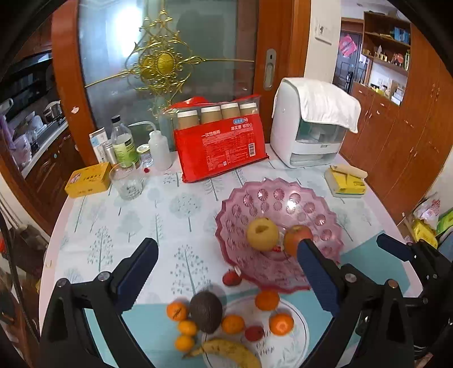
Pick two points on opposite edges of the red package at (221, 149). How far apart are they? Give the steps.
Physical span ≈ 14.9 cm
Endpoints: (215, 121), (226, 171)
Apparent span = √((226 − 215)² + (171 − 121)²) = 51 px
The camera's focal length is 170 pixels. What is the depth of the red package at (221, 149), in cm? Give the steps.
Distance = focal length × physical span / apparent span = 170 × 14.9 / 51 = 49.7 cm
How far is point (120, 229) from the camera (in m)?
0.385
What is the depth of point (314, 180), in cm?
53.5
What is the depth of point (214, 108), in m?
0.445
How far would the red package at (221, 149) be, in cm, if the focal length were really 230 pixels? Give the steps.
Distance = focal length × physical span / apparent span = 230 × 14.9 / 51 = 67.2 cm
